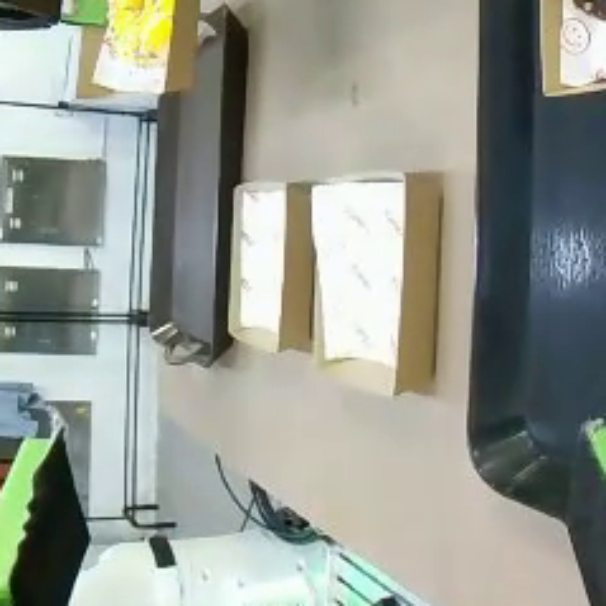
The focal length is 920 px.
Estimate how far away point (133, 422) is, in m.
4.179
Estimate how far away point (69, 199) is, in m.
4.171
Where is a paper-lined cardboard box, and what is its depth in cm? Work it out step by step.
Location: (270, 267)
Endpoints: (271, 183), (271, 351)
Span in the image = 351 - 183 = 168 px
True span ≈ 14.7 cm
Depth = focal length * true span / span in the image = 920 * 14.7 / 168 = 80.5 cm
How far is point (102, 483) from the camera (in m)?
4.122
